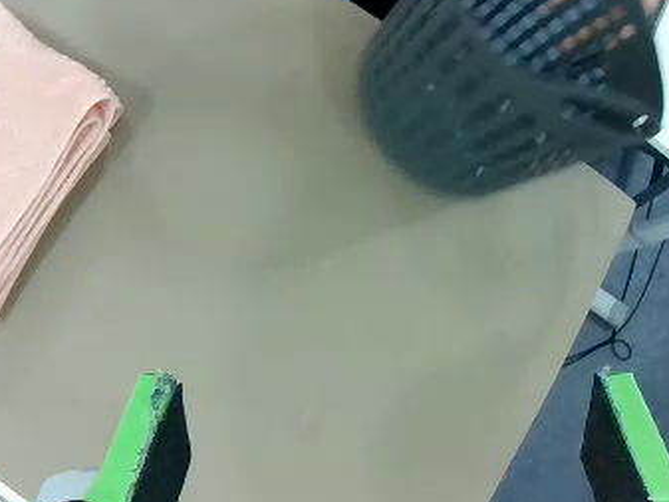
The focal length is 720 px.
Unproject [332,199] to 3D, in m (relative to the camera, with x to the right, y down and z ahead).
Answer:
(-0.002, -0.051, 0.703)

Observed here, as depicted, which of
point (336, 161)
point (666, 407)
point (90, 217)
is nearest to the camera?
point (90, 217)

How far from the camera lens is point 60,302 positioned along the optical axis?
642mm

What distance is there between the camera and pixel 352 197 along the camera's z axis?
2.321ft

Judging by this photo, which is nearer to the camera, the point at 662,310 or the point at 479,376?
the point at 479,376

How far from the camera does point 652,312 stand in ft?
5.770

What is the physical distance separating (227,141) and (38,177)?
0.187 metres

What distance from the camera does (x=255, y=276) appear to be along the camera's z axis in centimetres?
68.0

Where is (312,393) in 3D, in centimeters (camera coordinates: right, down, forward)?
(-2.1, 13.6, 67.4)

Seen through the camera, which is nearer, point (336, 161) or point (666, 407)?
point (336, 161)

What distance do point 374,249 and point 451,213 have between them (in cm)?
9.1

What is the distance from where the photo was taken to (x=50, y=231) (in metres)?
0.649

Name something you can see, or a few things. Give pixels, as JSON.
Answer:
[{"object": "basket", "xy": [517, 54]}]

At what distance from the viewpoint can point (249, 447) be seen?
656 millimetres

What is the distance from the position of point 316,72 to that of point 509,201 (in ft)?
0.794

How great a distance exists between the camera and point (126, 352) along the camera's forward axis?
2.125 feet

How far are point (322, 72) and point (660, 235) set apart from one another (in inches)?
41.25

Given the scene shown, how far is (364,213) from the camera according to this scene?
70.8 centimetres
